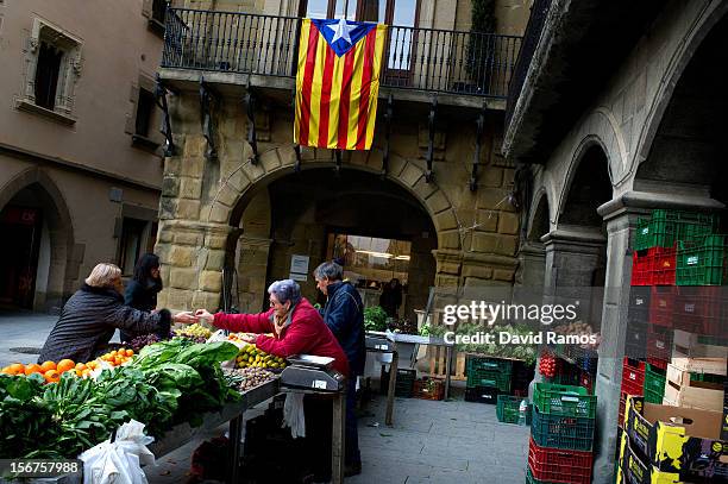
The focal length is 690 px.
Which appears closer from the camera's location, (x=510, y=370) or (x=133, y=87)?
(x=510, y=370)

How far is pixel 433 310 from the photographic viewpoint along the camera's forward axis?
11570 millimetres

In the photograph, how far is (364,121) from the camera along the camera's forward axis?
37.0 feet

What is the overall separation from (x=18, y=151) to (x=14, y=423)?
46.6ft

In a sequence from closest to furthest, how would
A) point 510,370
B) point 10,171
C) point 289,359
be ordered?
point 289,359 → point 510,370 → point 10,171

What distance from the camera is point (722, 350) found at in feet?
14.0

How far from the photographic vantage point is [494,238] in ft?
39.2

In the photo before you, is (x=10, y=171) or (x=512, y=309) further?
(x=10, y=171)

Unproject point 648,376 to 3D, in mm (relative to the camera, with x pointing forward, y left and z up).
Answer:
(4926, -2022, -954)

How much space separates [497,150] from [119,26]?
38.0 feet

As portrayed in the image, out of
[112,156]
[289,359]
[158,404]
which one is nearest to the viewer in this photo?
[158,404]

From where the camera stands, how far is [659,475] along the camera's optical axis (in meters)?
3.39

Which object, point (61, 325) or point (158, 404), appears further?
point (61, 325)

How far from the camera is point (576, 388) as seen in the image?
5980 millimetres

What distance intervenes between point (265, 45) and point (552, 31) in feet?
24.1

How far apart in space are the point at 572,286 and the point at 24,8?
42.7 feet

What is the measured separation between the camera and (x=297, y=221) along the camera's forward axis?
1733 cm

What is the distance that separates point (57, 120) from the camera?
1633cm

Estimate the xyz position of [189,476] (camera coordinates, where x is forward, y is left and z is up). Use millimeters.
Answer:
(5133, 1289, -1733)

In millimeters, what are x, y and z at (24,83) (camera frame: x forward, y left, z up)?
(15227, 7453, 3472)

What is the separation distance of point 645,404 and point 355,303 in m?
2.69

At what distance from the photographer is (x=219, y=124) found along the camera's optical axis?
1247cm

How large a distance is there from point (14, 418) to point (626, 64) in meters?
5.49
